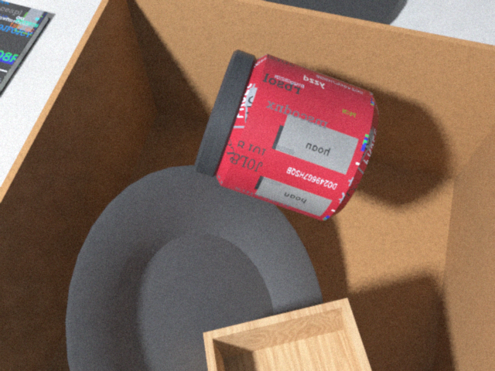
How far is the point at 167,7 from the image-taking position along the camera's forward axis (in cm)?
39.8

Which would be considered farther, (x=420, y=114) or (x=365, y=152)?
(x=420, y=114)

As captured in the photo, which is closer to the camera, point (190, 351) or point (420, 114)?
point (190, 351)

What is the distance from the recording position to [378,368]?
42.1 centimetres

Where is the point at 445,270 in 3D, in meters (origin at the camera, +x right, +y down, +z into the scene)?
(0.167, 0.071, 0.454)

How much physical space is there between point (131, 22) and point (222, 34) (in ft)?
0.244

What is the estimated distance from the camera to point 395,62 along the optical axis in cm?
38.4

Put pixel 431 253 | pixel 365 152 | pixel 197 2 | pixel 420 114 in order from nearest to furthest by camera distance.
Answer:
1. pixel 365 152
2. pixel 197 2
3. pixel 420 114
4. pixel 431 253

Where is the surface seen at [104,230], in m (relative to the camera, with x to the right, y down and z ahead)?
(-0.079, 0.025, 0.297)

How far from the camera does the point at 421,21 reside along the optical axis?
589 millimetres

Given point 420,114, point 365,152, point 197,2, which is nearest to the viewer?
point 365,152

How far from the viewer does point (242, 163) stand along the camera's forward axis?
31.1 cm

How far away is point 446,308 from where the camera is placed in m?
0.422

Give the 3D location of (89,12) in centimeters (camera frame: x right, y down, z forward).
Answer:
(-17.6, -19.3, 60.0)

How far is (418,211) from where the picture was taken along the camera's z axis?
0.482 meters

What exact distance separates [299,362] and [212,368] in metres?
0.057

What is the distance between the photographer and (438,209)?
0.482 metres

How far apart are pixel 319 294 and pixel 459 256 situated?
0.385 ft

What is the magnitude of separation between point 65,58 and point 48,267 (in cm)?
27.5

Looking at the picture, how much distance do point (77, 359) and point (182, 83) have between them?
277 millimetres

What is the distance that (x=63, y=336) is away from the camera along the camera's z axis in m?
0.434

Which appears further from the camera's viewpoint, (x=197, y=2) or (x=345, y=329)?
(x=197, y=2)

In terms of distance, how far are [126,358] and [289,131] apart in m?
0.154
